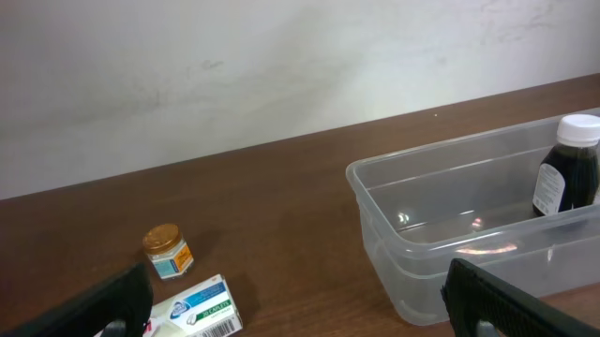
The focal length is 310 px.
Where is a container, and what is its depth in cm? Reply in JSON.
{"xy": [444, 192], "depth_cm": 33.5}
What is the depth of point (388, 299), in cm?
27.5
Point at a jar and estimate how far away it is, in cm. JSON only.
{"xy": [163, 242], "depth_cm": 31.4}
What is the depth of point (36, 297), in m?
0.341
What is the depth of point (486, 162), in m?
0.326
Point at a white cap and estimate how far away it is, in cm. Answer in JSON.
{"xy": [577, 134], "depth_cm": 26.9}
